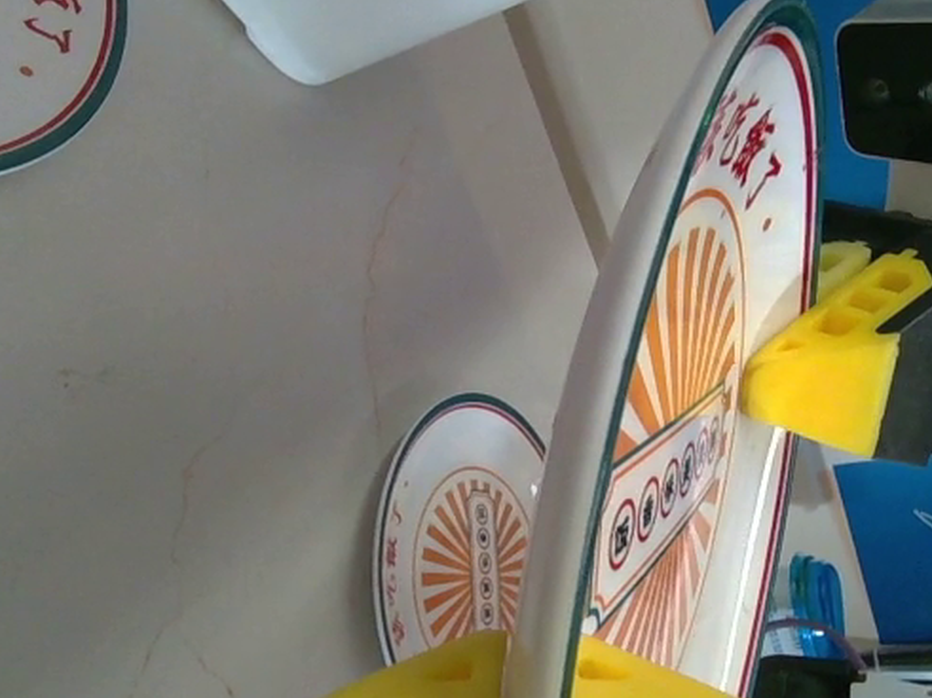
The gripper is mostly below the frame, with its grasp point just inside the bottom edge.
- the plate at (452, 526) forward separation from fingertips along the approach axis: 237 millimetres
- fingertip distance (the white plastic bin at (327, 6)): 282 millimetres
- the plate at (452, 526) left/right of gripper: Left
